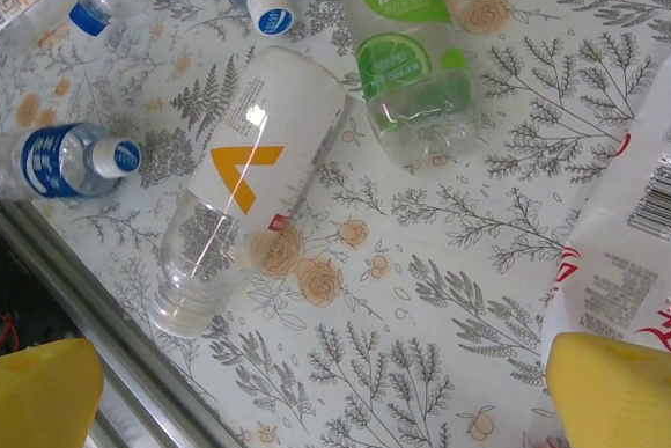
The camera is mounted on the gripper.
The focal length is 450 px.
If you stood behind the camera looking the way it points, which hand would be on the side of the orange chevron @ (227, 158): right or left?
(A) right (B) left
B

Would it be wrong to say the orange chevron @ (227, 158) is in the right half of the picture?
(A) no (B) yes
B

